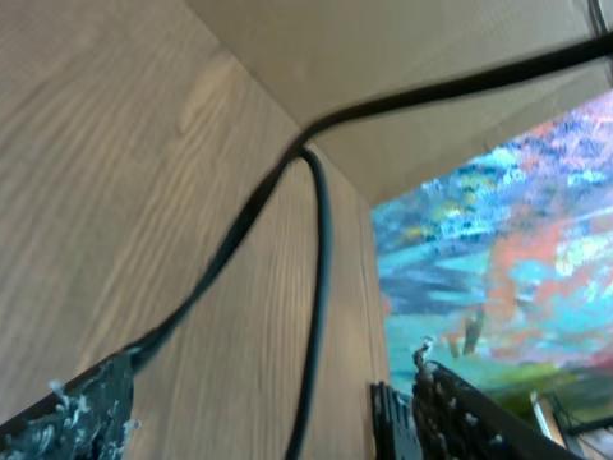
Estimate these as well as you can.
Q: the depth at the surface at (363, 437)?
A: 48.1 centimetres.
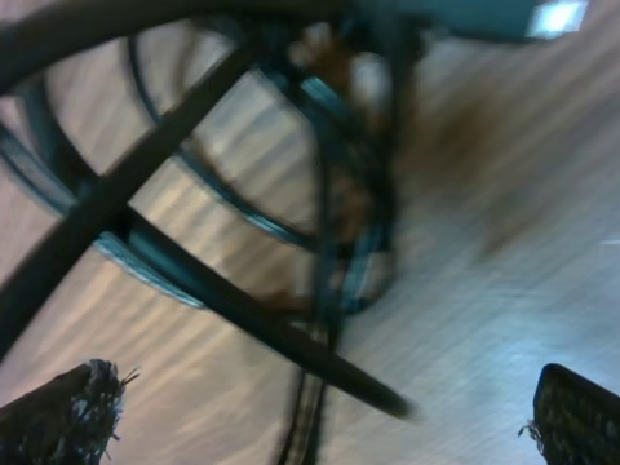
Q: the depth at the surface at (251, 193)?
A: 13.8 centimetres.
